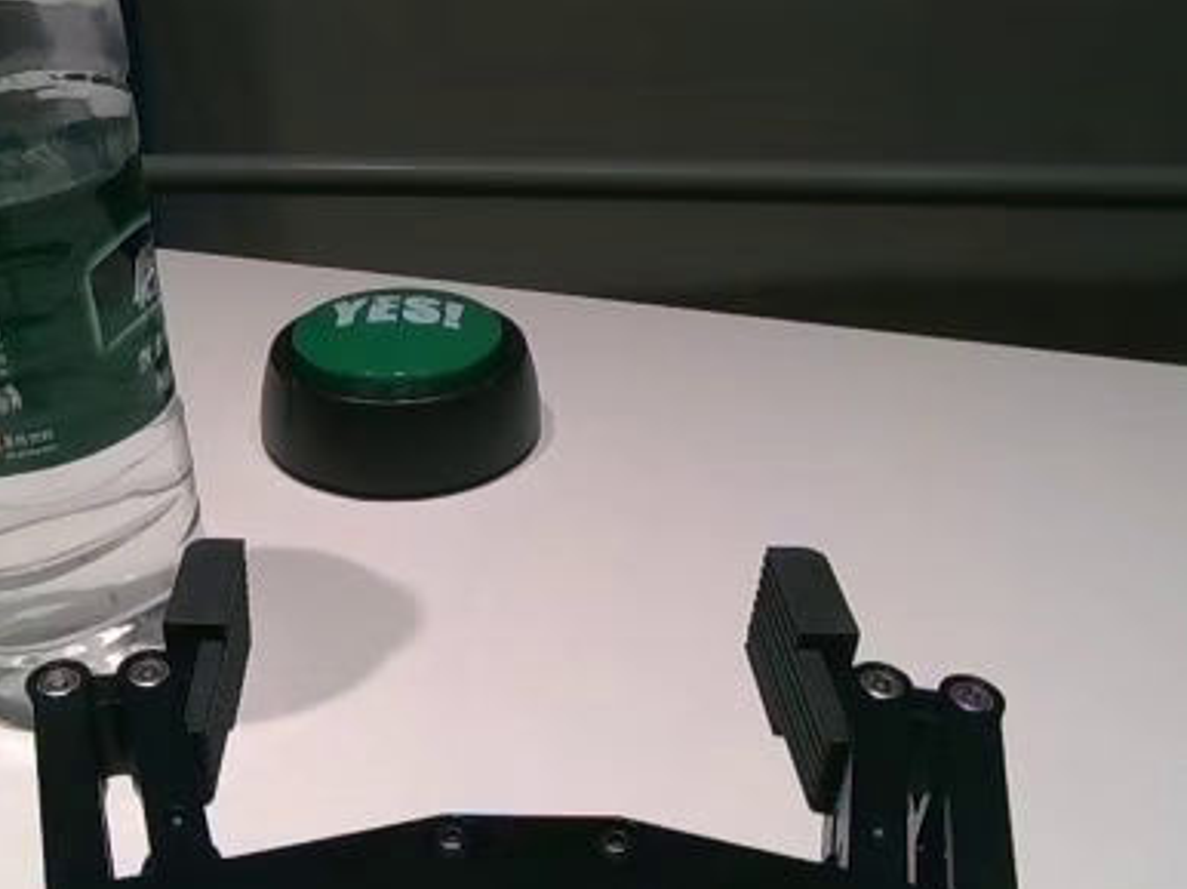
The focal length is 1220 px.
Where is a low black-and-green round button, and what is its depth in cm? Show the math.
Position in the image: (398, 386)
Edge pixels: (265, 392), (536, 392)
Size in pixels = 536 - 265 = 271 px
True size: about 8.1 cm
Depth = focal length * true size / size in pixels = 1220 * 8.1 / 271 = 36.5 cm
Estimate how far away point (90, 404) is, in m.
0.235
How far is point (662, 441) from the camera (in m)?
0.374
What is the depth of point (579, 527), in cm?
33.5
